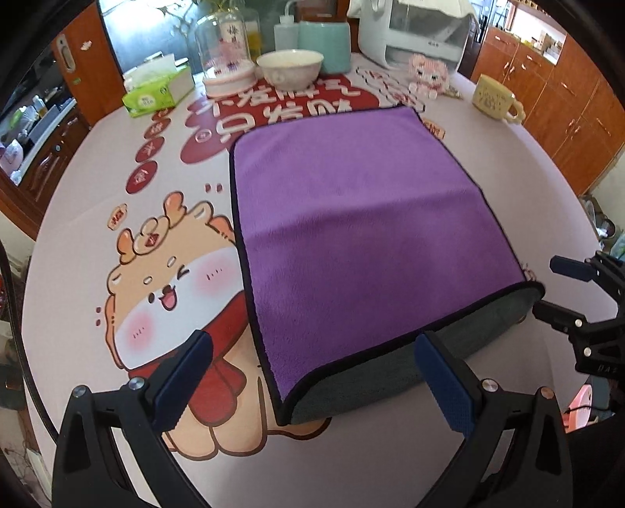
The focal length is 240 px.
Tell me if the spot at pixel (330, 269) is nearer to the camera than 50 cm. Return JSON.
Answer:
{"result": true}
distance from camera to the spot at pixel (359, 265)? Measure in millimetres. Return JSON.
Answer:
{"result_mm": 200}
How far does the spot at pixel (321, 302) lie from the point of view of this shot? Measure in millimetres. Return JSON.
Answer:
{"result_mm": 187}
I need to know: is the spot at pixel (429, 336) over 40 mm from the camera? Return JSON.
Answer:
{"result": true}
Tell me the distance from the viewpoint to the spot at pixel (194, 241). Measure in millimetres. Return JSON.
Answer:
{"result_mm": 214}
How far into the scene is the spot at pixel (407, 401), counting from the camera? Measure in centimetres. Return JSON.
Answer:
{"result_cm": 15.7}
